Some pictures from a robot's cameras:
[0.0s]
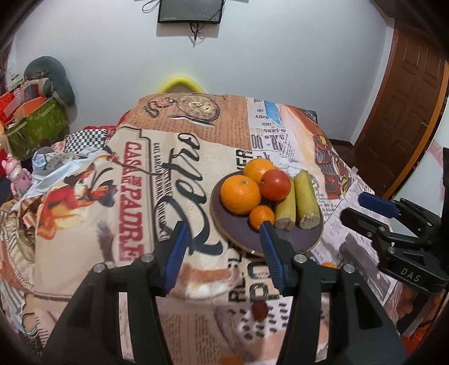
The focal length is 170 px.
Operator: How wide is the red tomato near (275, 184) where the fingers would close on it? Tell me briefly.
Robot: 0.046 meters
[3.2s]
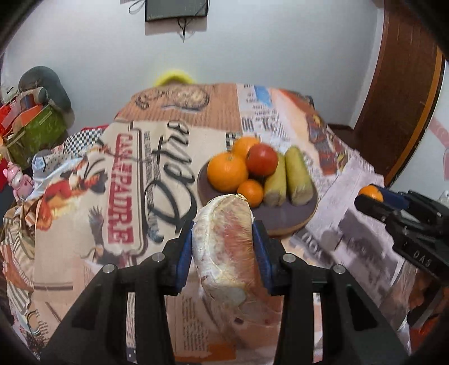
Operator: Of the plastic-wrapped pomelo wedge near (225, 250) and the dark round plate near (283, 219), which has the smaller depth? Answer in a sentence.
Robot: The closer one is the plastic-wrapped pomelo wedge.
